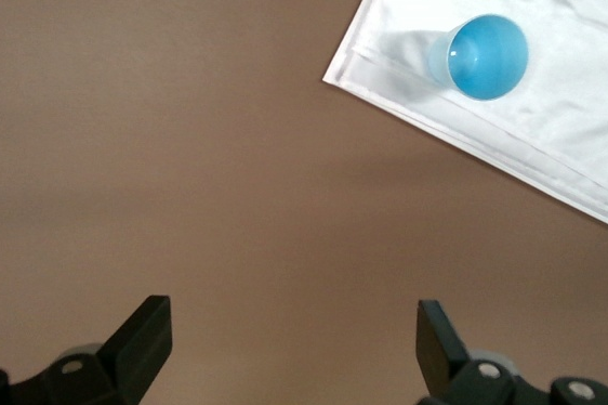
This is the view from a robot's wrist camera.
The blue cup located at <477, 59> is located 368 millimetres from the end effector's fingertips.
